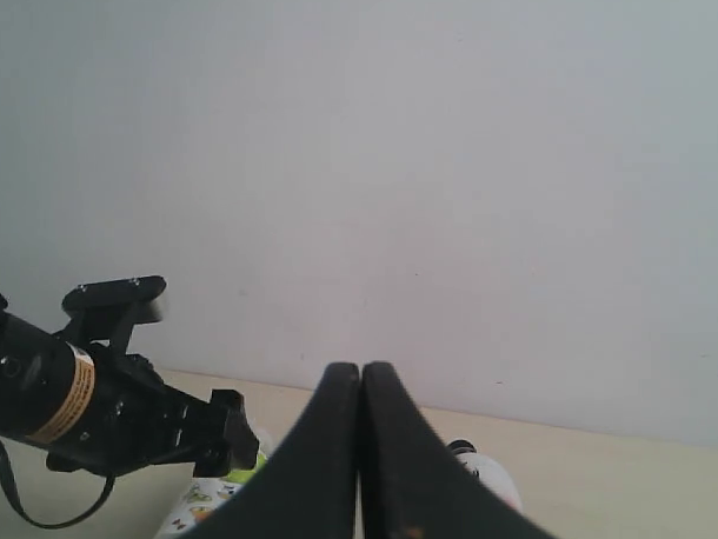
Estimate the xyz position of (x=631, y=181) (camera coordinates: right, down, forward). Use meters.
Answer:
(0.259, -0.084, 0.553)

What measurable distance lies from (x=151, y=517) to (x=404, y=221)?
384 mm

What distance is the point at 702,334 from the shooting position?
577 mm

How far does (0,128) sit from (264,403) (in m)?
0.536

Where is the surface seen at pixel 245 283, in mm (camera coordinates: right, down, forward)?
(-147, 17, 754)

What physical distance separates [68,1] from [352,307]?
0.516 metres

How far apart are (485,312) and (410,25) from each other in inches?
12.43

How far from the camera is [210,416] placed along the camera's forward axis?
16.24 inches

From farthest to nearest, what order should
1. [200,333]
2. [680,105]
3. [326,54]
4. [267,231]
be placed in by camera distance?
[200,333], [267,231], [326,54], [680,105]

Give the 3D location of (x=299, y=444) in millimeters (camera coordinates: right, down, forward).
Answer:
(-9, 25, 85)

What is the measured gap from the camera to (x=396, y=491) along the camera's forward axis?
74 mm

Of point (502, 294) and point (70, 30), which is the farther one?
point (70, 30)

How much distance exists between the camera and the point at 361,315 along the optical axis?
27.89 inches

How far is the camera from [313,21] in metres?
0.610

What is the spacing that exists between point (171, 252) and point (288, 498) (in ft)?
2.464

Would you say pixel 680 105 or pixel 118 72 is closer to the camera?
pixel 680 105

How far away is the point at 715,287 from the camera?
1.834 ft

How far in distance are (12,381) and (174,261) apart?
51.0cm

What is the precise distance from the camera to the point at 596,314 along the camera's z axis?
60.7cm

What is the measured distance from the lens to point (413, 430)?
90 millimetres

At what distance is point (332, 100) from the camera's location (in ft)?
2.073

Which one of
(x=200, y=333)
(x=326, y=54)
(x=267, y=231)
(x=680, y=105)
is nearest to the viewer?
(x=680, y=105)

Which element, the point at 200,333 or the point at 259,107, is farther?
the point at 200,333
